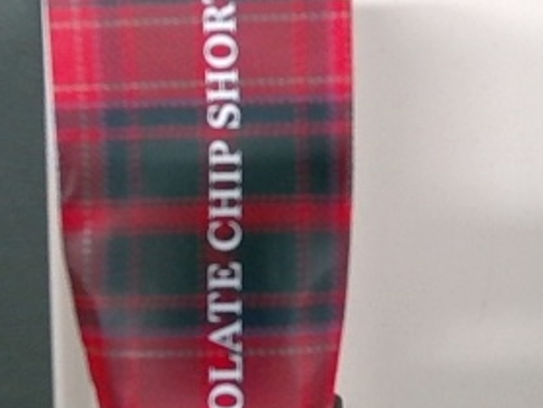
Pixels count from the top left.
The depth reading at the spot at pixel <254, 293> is 8.6 centimeters.
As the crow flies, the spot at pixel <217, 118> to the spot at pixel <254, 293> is 2.0 centimeters.
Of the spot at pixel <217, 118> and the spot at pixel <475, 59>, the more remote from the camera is the spot at pixel <475, 59>.
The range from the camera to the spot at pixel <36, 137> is 26.2 centimeters.
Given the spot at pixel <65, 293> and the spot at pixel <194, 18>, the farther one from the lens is the spot at pixel <65, 293>.
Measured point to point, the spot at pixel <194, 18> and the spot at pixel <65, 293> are 20.7 centimeters apart.
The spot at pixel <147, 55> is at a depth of 8.1 centimeters.
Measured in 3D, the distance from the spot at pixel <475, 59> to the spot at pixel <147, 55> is 19.9 centimeters.
